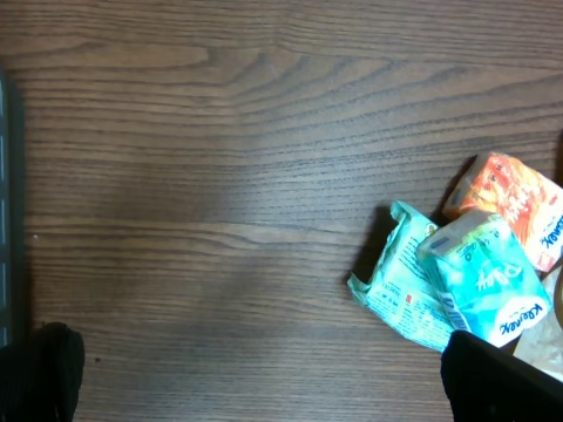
Question: How far back from the lens is the spot at pixel (329, 174)? Answer in centimetres. Answer in JSON.
Answer: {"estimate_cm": 27.3}

Question: the depth at the spot at pixel (41, 266)? Answer in centimetres. Answer in JSON.
Answer: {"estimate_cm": 25.3}

Question: How far back from the lens is the spot at pixel (276, 385)? Answer in centimetres. Answer in JSON.
Answer: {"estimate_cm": 27.0}

